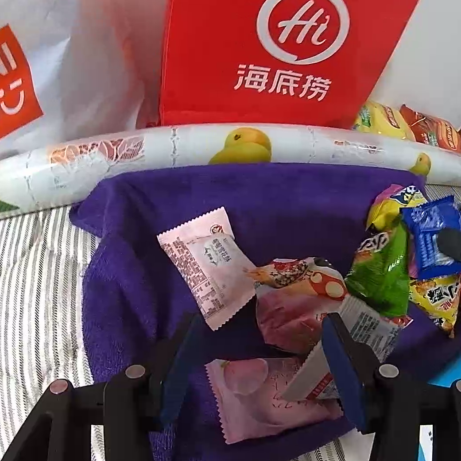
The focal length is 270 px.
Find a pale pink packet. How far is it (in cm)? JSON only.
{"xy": [200, 269], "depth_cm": 17.7}
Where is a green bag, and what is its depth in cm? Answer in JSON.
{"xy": [381, 274], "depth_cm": 18.5}
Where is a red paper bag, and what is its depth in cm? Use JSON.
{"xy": [284, 39], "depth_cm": 18.1}
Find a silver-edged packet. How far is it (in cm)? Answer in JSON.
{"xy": [310, 373], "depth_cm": 12.8}
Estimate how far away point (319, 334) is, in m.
0.140
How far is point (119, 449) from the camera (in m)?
0.043
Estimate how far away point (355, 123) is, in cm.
31.2
